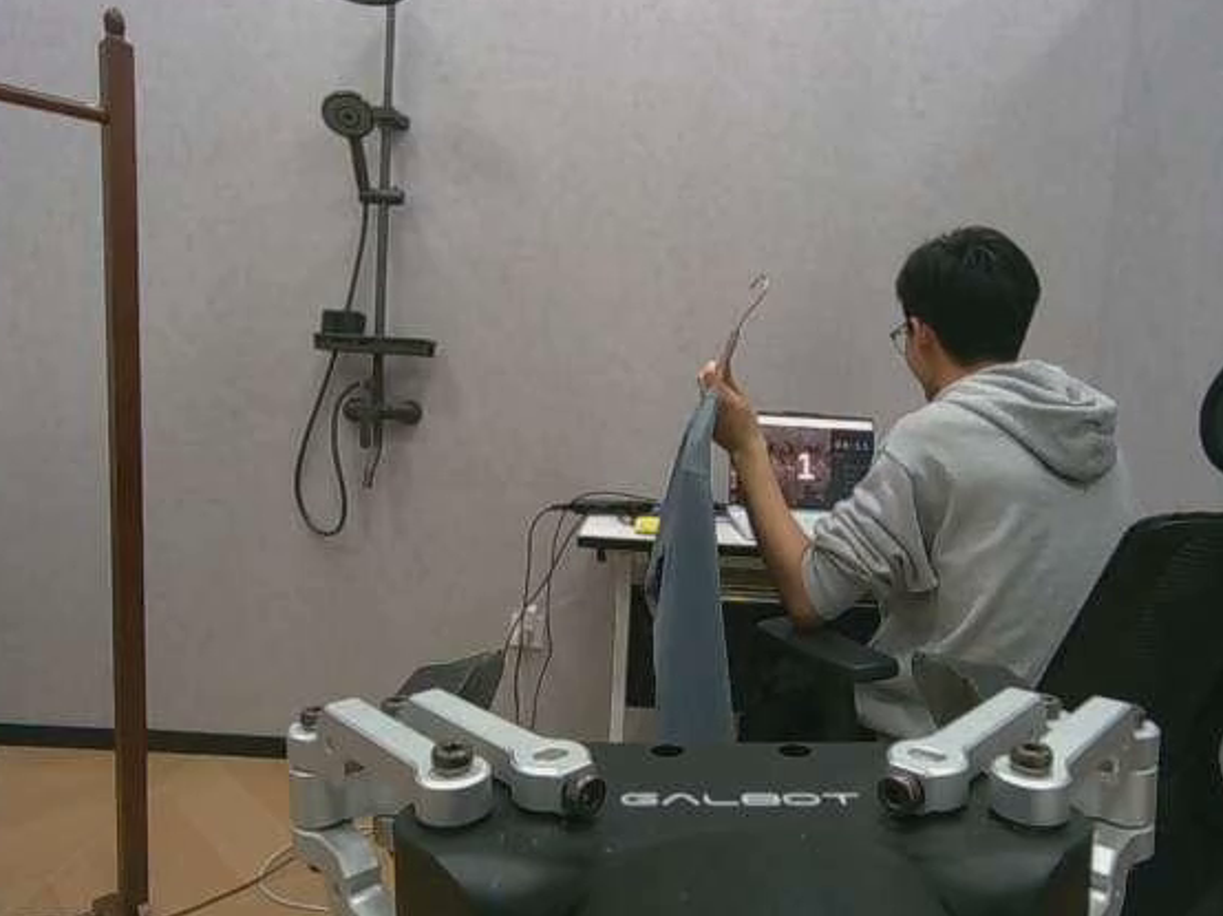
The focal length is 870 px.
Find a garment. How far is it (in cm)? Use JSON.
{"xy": [990, 513], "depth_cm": 109.9}
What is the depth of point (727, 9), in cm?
211.9
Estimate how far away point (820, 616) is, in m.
1.198
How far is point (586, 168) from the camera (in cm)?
215.5
